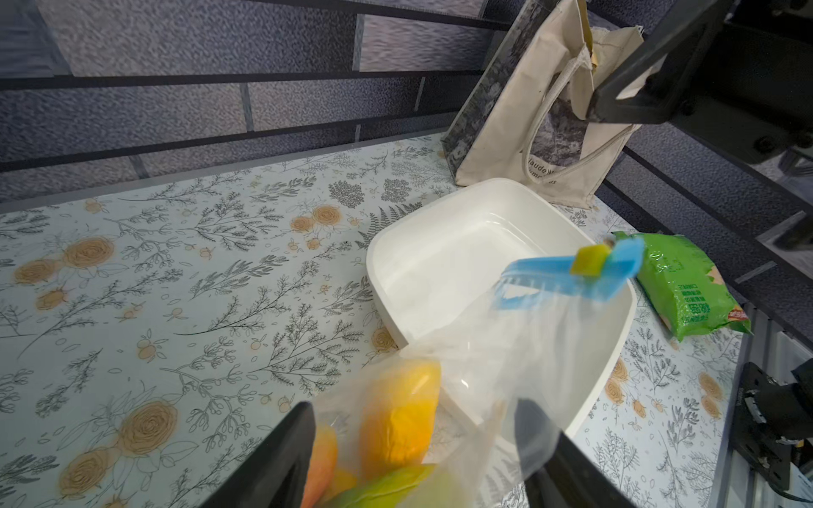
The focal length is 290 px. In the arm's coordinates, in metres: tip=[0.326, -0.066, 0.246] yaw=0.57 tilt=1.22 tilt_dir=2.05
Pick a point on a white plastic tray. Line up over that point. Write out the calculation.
White plastic tray: pixel (441, 255)
Going straight down, the gripper lands at: (352, 488)
Offset right in the image ≈ 0.103 m
Offset up in the image ≈ 0.280 m
Image right, in the arm's axes = (cos(yaw), sin(yaw)) = (cos(0.57), sin(0.57)) = (0.842, 0.540)
Image up, in the arm's axes = (-sin(yaw), cos(yaw)) = (-0.540, 0.842)
Move = offset right × image right + offset up × image up = 0.103 × (0.842, 0.540) + 0.280 × (-0.540, 0.842) = (-0.064, 0.291) m
Goal = tip + move = (0.326, -0.066) + (-0.064, 0.291) = (0.262, 0.225) m
Distance to move = √((-0.064)² + 0.291²) = 0.298 m
Lined up before the move (within 0.02 m)? 0.298 ≥ 0.02, so no
